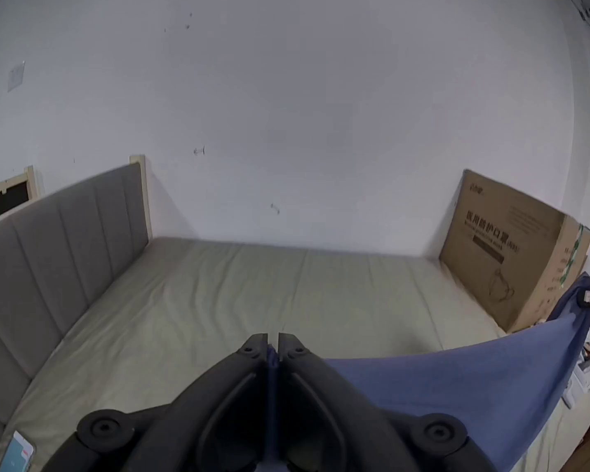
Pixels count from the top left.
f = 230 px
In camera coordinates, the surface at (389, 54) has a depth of 727 millimeters.
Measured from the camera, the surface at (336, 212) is 1011 millimeters away.
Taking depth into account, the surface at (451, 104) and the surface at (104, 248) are 1517 millimeters apart.
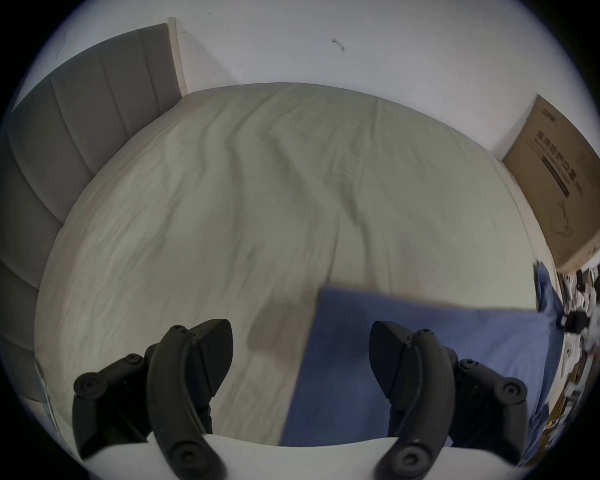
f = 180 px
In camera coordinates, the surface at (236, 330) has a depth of 116 millimeters.
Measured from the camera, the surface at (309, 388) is 97 millimeters away.
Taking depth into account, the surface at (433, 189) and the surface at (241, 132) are 306 millimeters apart.
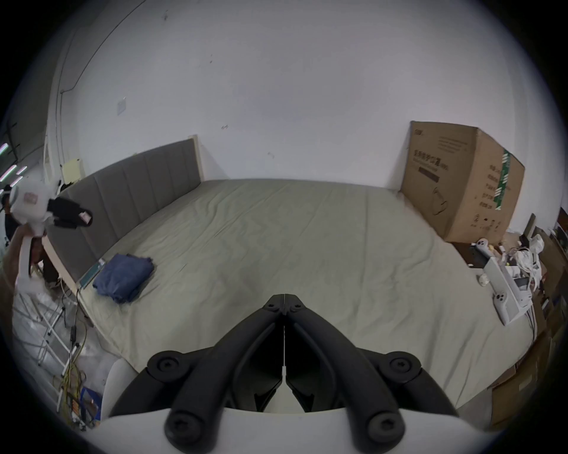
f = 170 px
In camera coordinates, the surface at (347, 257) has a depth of 465 millimeters.
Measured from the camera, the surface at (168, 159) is 828 millimeters away.
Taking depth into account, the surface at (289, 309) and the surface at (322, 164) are 1078 millimeters apart.
